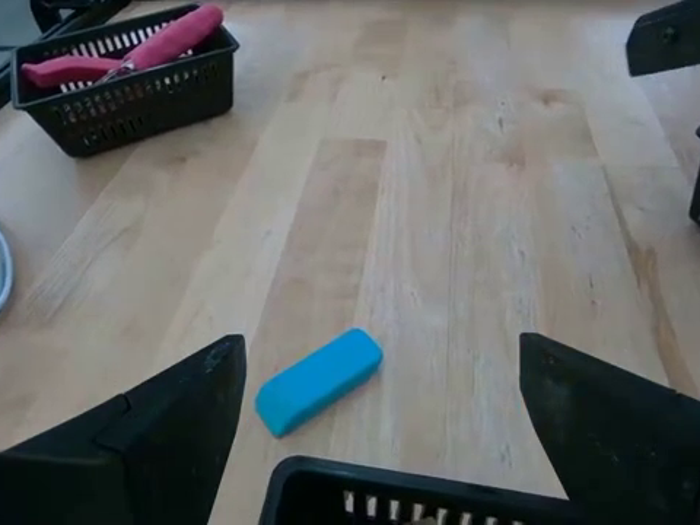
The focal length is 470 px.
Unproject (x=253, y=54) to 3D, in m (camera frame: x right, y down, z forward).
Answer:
(-0.099, -0.210, 0.476)

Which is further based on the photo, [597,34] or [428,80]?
[597,34]

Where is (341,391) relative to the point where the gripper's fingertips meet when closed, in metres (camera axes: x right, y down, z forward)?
(-0.010, 0.038, 0.102)

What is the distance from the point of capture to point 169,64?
33.4 centimetres

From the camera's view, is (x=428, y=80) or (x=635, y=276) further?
(x=428, y=80)

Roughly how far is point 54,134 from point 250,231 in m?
0.17

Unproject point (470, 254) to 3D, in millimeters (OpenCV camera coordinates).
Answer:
(68, -5, 272)

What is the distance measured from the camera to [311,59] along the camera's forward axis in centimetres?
46.0

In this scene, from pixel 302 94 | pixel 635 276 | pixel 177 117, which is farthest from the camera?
pixel 302 94

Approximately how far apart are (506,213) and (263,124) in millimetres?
205

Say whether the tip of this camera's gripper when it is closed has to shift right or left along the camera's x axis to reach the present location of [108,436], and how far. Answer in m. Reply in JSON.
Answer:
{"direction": "left", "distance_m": 0.038}

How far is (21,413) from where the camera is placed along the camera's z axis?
215 millimetres

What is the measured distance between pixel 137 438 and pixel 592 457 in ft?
0.24

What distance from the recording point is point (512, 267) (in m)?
0.26

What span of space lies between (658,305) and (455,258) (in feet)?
0.34

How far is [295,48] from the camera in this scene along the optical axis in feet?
1.57

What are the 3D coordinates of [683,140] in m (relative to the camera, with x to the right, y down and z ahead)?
(0.234, -0.086, 0.337)

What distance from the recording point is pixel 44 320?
25.3 cm

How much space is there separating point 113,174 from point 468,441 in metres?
0.30

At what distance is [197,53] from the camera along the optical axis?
379mm

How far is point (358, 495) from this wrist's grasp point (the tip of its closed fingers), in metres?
0.06

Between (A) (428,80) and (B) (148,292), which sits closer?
(B) (148,292)

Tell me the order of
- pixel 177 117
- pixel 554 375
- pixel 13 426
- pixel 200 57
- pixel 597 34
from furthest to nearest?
pixel 597 34, pixel 177 117, pixel 200 57, pixel 13 426, pixel 554 375

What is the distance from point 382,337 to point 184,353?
0.10m

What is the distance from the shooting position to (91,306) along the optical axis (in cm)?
25.8

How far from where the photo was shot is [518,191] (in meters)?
0.31

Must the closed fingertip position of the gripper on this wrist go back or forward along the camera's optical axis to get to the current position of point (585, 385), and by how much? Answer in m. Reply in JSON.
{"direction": "back", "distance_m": 0.028}
